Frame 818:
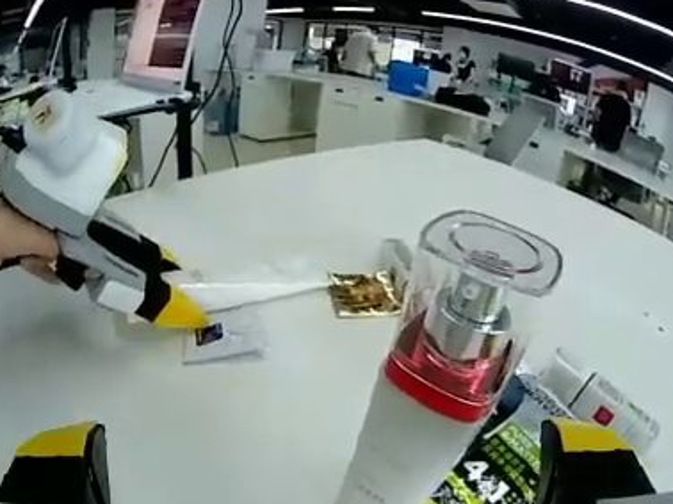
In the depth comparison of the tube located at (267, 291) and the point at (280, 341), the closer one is the point at (280, 341).
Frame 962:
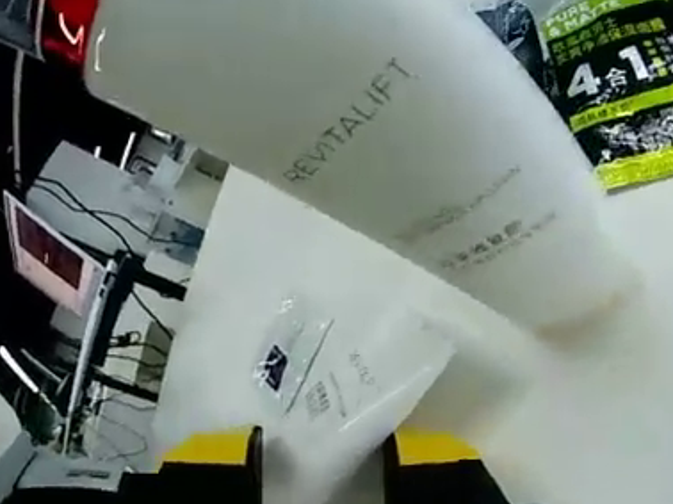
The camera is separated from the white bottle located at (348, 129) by 4.5 cm.
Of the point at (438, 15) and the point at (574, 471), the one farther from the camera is the point at (574, 471).
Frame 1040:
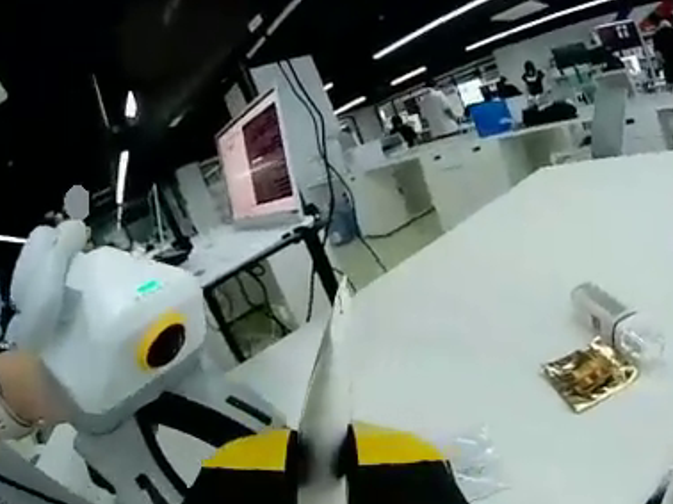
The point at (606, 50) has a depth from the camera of 313.1 cm.
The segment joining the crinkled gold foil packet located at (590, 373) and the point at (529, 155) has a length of 255.9 cm.
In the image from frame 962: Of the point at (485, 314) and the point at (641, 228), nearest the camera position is the point at (641, 228).
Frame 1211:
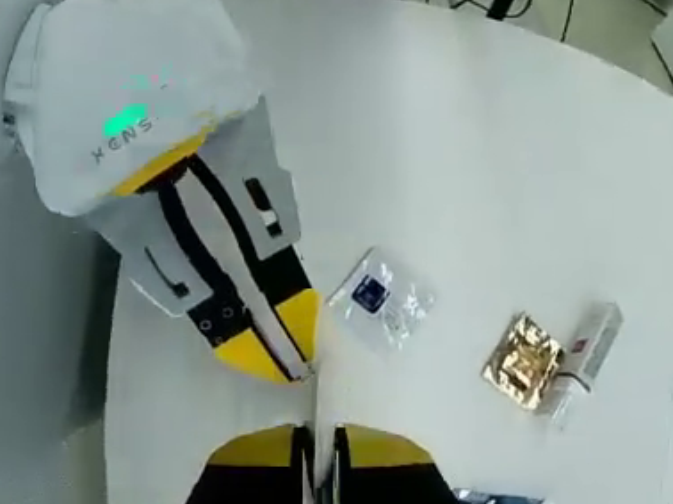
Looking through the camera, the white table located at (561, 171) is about 33.3 cm away.
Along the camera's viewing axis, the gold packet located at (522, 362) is 27.5 cm out.
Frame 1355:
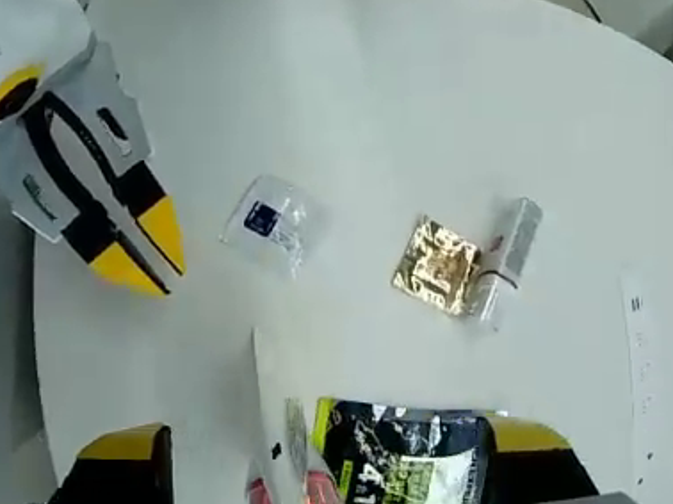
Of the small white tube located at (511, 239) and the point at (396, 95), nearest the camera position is the small white tube located at (511, 239).
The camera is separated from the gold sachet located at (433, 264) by 29.6 cm.
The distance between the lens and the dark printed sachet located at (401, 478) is 24.6 cm.
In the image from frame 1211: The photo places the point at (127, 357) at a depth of 25.0 cm.
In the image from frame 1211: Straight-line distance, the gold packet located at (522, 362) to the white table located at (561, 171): 19.9 cm.
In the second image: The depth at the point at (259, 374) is 22.9 cm.
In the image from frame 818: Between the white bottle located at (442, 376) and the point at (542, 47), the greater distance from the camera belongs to the point at (542, 47).
